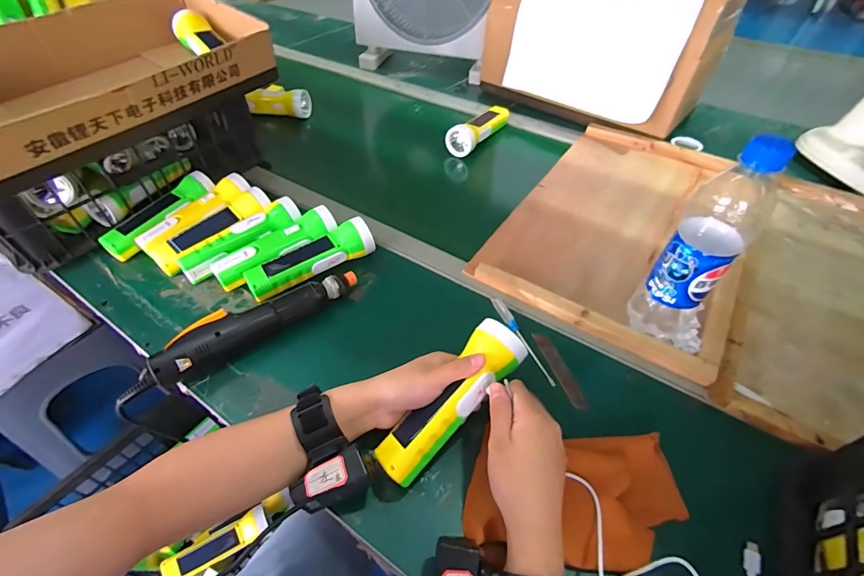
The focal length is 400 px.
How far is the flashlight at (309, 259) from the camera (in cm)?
53.2
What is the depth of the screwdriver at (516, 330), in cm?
47.7
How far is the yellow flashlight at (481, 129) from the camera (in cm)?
79.1
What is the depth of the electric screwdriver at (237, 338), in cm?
46.2
